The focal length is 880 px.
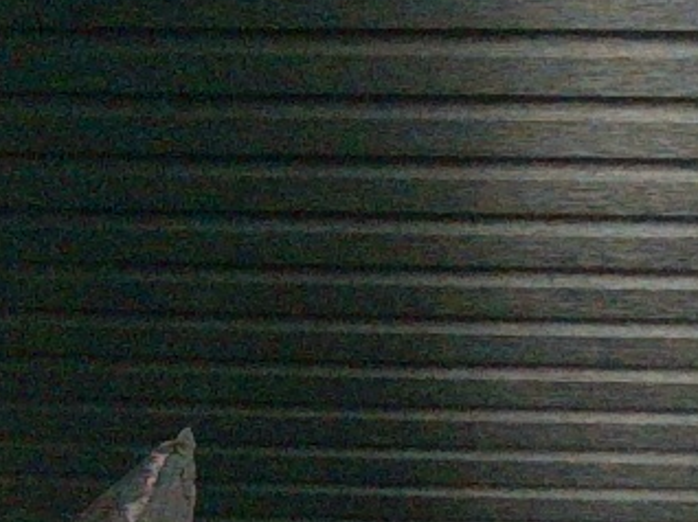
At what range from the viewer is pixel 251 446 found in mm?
386

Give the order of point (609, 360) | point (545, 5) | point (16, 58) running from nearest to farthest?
1. point (545, 5)
2. point (16, 58)
3. point (609, 360)

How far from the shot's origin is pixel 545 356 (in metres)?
0.34

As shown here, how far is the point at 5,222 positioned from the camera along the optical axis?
0.34 meters

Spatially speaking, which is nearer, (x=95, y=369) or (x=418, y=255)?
(x=418, y=255)

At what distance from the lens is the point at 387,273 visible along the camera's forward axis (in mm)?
332

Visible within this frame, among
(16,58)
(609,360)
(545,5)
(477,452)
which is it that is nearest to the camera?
(545,5)

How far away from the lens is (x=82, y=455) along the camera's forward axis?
1.299 feet

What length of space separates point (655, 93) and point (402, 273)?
11.3 cm

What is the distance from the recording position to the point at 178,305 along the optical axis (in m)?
0.35

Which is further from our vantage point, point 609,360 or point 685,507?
point 685,507

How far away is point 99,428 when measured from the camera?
1.271 ft

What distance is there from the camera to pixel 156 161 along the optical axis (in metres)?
0.32

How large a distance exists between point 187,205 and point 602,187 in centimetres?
14.9

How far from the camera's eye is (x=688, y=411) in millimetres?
350

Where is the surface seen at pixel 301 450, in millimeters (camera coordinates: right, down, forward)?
(-19, 82, 384)

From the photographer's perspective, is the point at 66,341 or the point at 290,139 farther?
the point at 66,341

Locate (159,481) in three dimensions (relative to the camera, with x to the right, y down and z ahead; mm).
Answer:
(-19, 23, 93)

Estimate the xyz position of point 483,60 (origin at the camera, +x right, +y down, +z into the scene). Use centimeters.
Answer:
(4.4, -6.6, 28.5)

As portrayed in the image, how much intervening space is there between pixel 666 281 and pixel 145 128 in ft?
0.64

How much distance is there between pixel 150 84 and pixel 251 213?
0.06 meters

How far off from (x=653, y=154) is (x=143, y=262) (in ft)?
0.63

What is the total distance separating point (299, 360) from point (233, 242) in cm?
5.8
